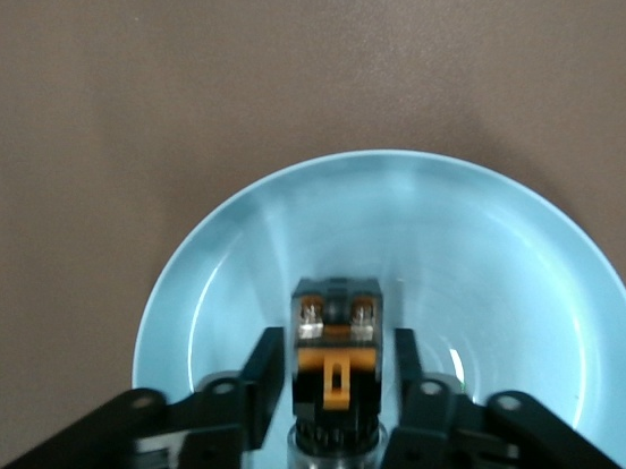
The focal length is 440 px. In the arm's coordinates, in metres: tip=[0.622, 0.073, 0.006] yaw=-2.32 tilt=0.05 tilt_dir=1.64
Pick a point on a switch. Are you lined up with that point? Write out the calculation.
Switch: at (338, 360)
Going straight down, the gripper lands at: (337, 368)
Error right in the image ~ 0.004 m
Error up in the image ~ 0.021 m
Image right, in the arm's axes = (cos(yaw), sin(yaw)) = (cos(-2.32), sin(-2.32)) = (-0.681, -0.732)
Image up, in the arm's axes = (-sin(yaw), cos(yaw)) = (0.732, -0.681)
Move = error right * image right + error up * image up = 0.004 * (-0.681, -0.732) + 0.021 * (0.732, -0.681) = (0.013, -0.017) m
New position = tip + move = (0.622, 0.073) + (0.013, -0.017) = (0.635, 0.056) m
Length of the move = sqrt(0.013**2 + (-0.017)**2) = 0.021 m
Lined up (within 0.02 m)? 0.021 >= 0.02, so no
